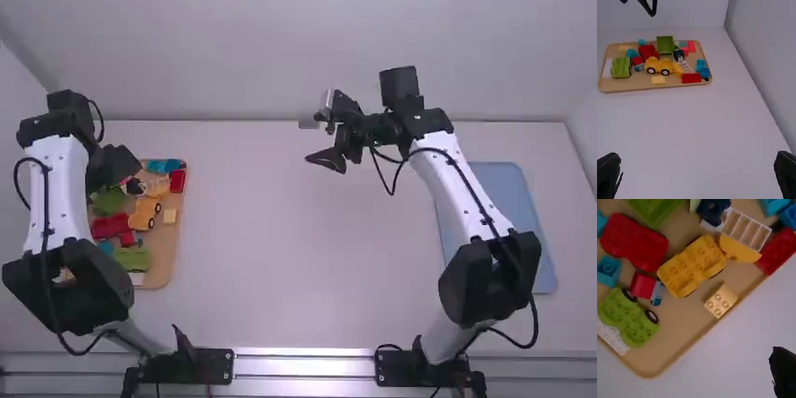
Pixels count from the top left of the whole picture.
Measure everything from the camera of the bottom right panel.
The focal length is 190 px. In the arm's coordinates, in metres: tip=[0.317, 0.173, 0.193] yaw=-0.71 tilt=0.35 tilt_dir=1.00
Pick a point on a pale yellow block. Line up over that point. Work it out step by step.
Pale yellow block: at (721, 301)
Where the gripper would land: (684, 298)
Gap right in the image ≈ 0.055 m
Gap up in the image ≈ -0.006 m
Image right, in the arm's axes = (cos(yaw), sin(yaw)) = (cos(-0.71), sin(-0.71)) = (0.758, -0.652)
Image up, in the arm's axes = (-sin(yaw), cos(yaw)) = (0.652, 0.758)
Move = gap right * image right + gap up * image up = 0.055 * (0.758, -0.652) + (-0.006) * (0.652, 0.758) = (0.038, -0.040) m
New position = tip + move = (0.317, 0.173) + (0.038, -0.040) = (0.355, 0.133) m
Distance to move = sqrt(0.038^2 + (-0.040)^2) = 0.055 m
Lined up before the move (within 0.02 m)? 0.055 >= 0.02, so no
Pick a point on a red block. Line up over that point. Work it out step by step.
Red block: at (780, 250)
Where the gripper would land: (684, 298)
Gap right in the image ≈ 0.138 m
Gap up in the image ≈ 0.068 m
Image right, in the arm's axes = (cos(yaw), sin(yaw)) = (cos(-0.71), sin(-0.71)) = (0.758, -0.652)
Image up, in the arm's axes = (-sin(yaw), cos(yaw)) = (0.652, 0.758)
Move = gap right * image right + gap up * image up = 0.138 * (0.758, -0.652) + 0.068 * (0.652, 0.758) = (0.149, -0.038) m
New position = tip + move = (0.317, 0.173) + (0.149, -0.038) = (0.466, 0.135) m
Distance to move = sqrt(0.149^2 + (-0.038)^2) = 0.154 m
Lined up before the move (within 0.02 m)? 0.154 >= 0.02, so no
